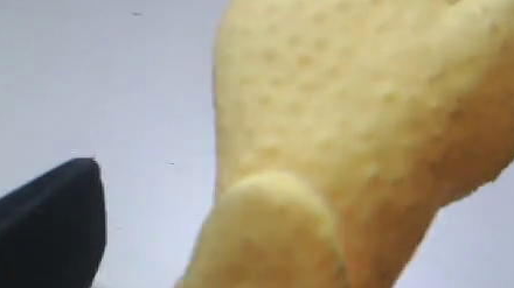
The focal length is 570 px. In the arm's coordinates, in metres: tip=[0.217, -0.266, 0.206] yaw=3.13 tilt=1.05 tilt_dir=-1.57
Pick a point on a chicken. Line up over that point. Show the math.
Chicken: pixel (368, 106)
Going straight down, the gripper lands at: (338, 220)
Gap right in the picture ~ 0.006 m
Gap up in the picture ~ 0.009 m
Picture right, in the arm's axes = (cos(yaw), sin(yaw)) = (cos(3.13), sin(3.13)) = (-1.000, 0.012)
Picture up, in the arm's axes = (-sin(yaw), cos(yaw)) = (-0.012, -1.000)
Move = gap right * picture right + gap up * picture up = 0.006 * (-1.000, 0.012) + 0.009 * (-0.012, -1.000) = (-0.006, -0.009) m
Target = tip + move = (0.217, -0.266) + (-0.006, -0.009) = (0.211, -0.275) m
Length of the move = sqrt((-0.006)**2 + (-0.009)**2) = 0.011 m
Lined up already (within 0.02 m)? 0.011 < 0.02, so yes
